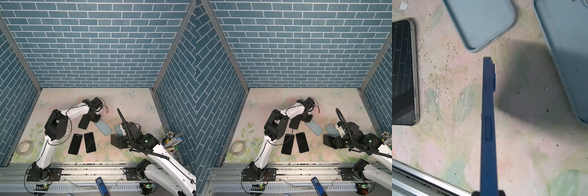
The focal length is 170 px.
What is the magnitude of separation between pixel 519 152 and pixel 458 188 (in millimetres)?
104

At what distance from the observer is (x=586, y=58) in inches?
7.47

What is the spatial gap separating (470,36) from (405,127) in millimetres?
165

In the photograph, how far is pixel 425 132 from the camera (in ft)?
0.838

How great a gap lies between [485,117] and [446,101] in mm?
160

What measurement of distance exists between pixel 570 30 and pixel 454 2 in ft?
0.504

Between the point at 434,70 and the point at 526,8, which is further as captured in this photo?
the point at 434,70

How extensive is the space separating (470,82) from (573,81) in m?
0.124

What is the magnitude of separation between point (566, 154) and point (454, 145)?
0.144 metres

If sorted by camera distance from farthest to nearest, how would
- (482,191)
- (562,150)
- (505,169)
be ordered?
(505,169) > (562,150) > (482,191)

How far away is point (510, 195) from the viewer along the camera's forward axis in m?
0.218

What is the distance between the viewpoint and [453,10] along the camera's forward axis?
23.8 centimetres

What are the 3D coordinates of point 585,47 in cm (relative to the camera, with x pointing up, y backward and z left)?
(5.1, -19.0, -10.3)

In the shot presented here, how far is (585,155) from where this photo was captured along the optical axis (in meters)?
0.192

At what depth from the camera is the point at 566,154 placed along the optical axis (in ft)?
0.649

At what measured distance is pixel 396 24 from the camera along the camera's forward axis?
25.5cm

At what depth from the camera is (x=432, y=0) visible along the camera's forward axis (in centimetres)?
24.8

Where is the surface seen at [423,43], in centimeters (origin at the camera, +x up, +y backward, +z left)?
(7.5, -25.4, 9.9)

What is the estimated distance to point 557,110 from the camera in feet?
0.656

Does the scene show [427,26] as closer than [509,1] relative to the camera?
No

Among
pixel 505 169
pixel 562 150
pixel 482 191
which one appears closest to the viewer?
pixel 482 191

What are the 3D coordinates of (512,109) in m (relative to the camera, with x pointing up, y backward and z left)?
(-0.015, -0.215, -0.028)

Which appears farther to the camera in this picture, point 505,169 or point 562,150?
point 505,169
